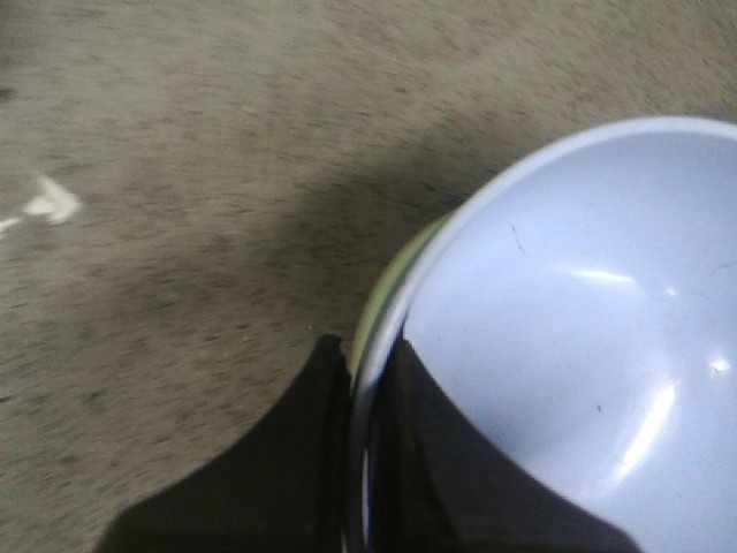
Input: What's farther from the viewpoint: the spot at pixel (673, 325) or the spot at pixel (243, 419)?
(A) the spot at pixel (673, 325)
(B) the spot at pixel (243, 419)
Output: B
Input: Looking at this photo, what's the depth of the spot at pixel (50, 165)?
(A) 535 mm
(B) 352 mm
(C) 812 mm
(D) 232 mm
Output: D
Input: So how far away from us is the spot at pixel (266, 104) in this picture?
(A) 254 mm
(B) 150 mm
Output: A
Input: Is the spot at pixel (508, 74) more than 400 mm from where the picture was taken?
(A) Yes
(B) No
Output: B
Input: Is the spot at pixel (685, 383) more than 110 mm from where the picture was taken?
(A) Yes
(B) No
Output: A
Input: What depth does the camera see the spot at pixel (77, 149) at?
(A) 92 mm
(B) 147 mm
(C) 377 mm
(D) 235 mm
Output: D
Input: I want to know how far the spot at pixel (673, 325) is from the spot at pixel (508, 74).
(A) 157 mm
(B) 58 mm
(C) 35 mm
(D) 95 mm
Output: A
